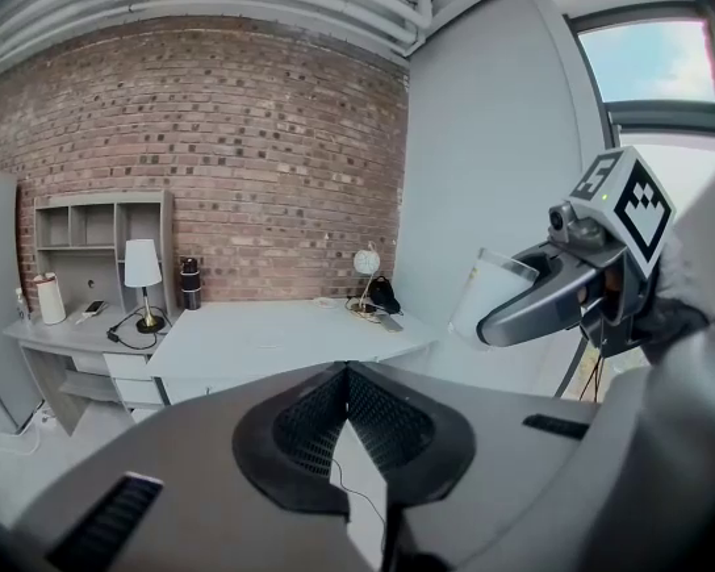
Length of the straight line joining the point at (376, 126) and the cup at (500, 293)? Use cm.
Roughly 140.4 centimetres.

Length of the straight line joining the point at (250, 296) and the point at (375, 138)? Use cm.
Roughly 125.6 centimetres.

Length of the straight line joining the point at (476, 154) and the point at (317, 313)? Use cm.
Roughly 116.6 centimetres.

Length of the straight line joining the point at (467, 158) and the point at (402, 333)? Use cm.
Roughly 95.9 centimetres.

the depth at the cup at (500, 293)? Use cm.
Roughly 13.2 centimetres.

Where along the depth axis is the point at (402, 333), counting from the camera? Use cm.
Roughly 95.2 centimetres.

